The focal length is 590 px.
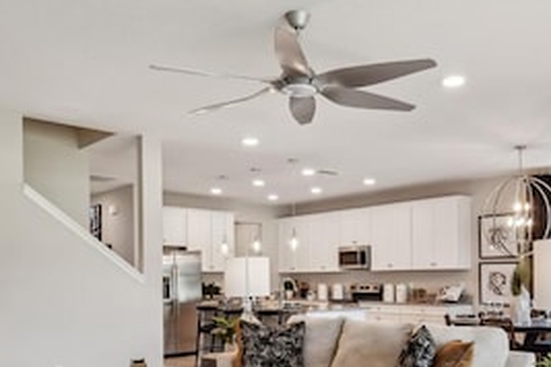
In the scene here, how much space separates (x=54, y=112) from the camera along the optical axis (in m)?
5.44

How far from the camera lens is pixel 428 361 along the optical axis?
3004 millimetres

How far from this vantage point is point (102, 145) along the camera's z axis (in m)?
6.58

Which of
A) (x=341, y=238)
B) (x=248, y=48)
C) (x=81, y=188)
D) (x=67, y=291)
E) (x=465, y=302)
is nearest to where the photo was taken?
(x=248, y=48)

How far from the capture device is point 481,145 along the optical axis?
6167mm

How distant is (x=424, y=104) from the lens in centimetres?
486

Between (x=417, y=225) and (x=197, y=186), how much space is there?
334 cm

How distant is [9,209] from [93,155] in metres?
1.94

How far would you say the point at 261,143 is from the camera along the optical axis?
629cm

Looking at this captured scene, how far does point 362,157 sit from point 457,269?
240 cm

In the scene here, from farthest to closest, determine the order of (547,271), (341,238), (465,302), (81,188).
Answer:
(341,238) → (465,302) → (81,188) → (547,271)

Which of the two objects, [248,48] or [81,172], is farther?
[81,172]

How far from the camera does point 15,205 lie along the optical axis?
533cm

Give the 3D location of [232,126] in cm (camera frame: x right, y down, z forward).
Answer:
(-36, -47, 566)

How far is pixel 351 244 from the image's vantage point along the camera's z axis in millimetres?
9349

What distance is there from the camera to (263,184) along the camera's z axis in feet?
29.1

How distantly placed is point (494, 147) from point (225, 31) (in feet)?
12.1

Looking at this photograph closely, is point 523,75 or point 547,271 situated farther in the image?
point 523,75

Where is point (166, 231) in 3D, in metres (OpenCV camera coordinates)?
(-1.61, 0.79, 9.27)

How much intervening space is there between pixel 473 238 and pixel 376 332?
15.3ft

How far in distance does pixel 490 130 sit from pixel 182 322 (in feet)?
18.0

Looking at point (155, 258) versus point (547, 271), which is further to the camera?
point (155, 258)

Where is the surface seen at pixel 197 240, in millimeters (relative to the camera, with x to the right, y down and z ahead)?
(-1196, 950, 9572)
